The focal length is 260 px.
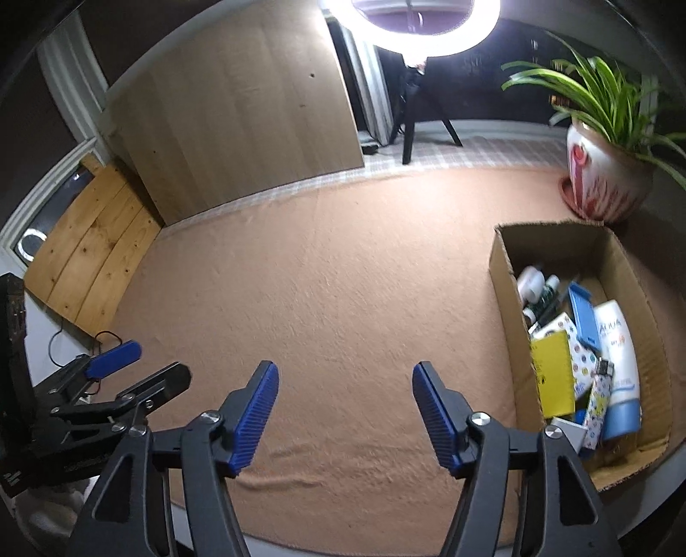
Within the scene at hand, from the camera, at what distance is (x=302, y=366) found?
0.271 m

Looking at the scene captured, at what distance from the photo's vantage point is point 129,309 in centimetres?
43.6

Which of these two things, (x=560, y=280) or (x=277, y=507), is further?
(x=560, y=280)

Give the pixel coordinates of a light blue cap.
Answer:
[621, 419]

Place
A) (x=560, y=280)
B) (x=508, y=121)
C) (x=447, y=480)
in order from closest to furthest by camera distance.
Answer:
(x=447, y=480)
(x=560, y=280)
(x=508, y=121)

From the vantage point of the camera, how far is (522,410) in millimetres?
167

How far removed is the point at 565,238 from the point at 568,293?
0.063m

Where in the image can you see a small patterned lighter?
(598, 401)

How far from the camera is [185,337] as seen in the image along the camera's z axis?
0.341 meters

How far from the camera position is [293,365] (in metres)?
0.274

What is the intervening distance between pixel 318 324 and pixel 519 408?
0.226 metres

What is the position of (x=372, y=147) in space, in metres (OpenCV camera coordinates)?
(0.059, -0.312, 0.488)

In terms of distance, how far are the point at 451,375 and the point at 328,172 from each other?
0.433 meters

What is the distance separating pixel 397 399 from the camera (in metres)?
0.227

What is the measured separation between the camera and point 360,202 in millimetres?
401

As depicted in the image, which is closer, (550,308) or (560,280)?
(550,308)

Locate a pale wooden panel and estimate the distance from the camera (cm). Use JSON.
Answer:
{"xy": [240, 129], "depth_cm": 41.9}

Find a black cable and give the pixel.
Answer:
(49, 345)

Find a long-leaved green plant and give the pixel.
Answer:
(604, 107)

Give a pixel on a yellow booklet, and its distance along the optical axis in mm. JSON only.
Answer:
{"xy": [553, 373], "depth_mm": 164}

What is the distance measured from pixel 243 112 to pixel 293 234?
284mm

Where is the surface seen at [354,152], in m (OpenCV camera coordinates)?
(0.019, -0.274, 0.450)

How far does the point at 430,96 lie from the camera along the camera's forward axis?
36.8 centimetres
